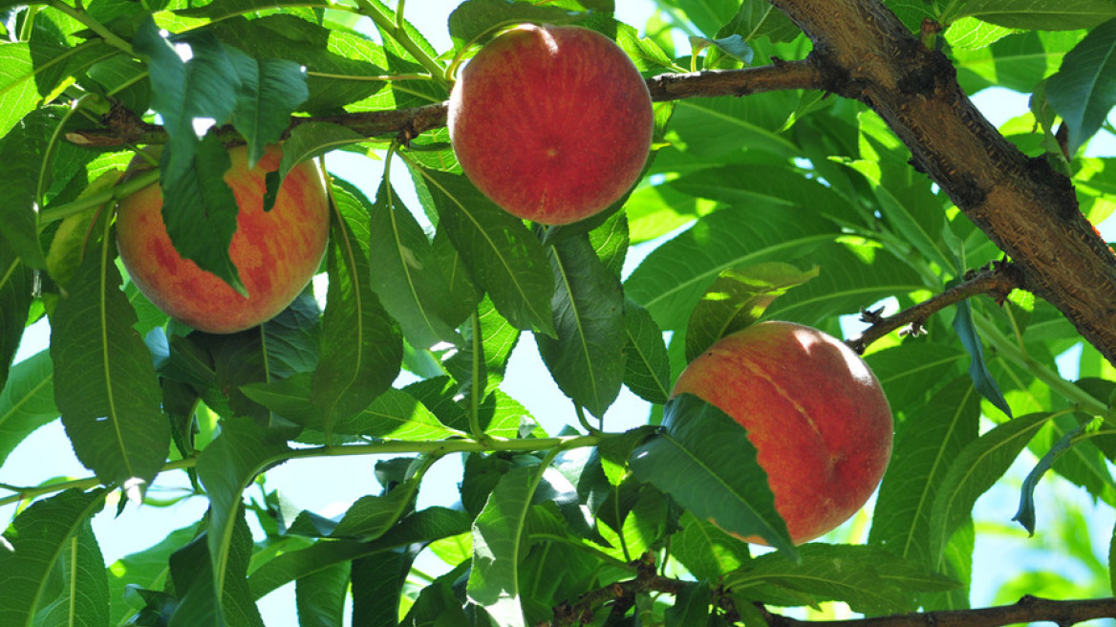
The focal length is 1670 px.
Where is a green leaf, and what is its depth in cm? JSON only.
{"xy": [352, 331], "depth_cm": 57.4}
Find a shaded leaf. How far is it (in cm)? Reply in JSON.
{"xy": [106, 378], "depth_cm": 56.1}
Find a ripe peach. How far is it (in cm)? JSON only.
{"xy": [802, 418], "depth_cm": 55.4}
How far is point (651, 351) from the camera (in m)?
0.646
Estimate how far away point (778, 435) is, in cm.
55.3
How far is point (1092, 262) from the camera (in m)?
0.557
